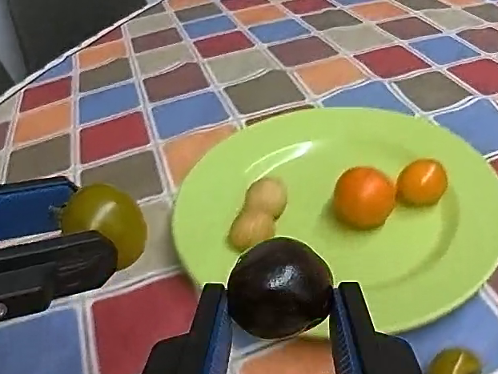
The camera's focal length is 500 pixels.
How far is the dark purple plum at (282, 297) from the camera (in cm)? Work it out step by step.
Real span ≈ 2.3 cm
Opposite edges: (258, 244), (298, 333)
Apparent span = √((298 - 258)² + (333 - 244)²) = 98 px
Distance = focal length · real span / apparent span = 500 · 2.3 / 98 = 11.7 cm
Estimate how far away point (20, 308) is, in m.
0.106
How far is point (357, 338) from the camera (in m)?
0.092
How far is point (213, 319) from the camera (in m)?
0.102
